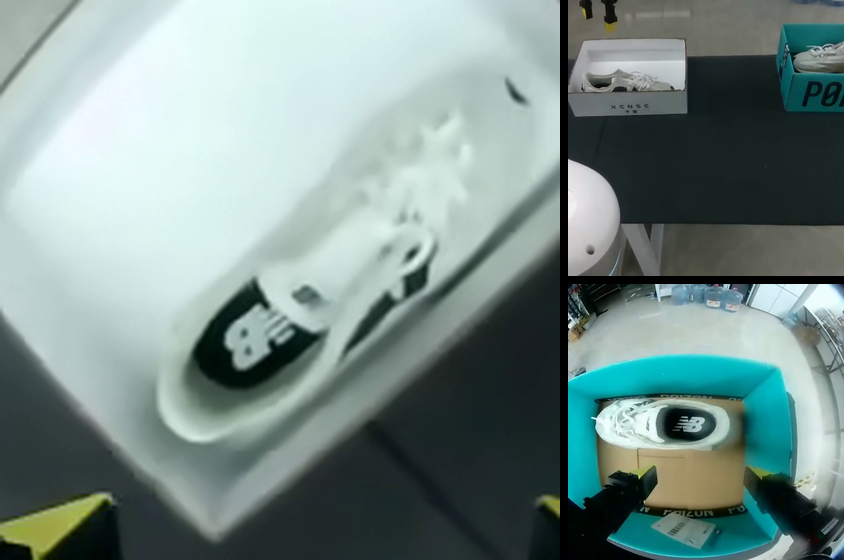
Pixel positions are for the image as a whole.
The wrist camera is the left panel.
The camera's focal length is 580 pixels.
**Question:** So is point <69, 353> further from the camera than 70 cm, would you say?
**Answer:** nope

